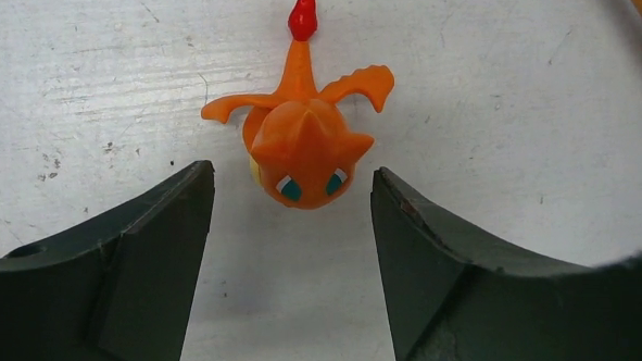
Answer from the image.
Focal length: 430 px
Distance from the fingertips to the orange winged toy at column 302, row 148: 1.8cm.
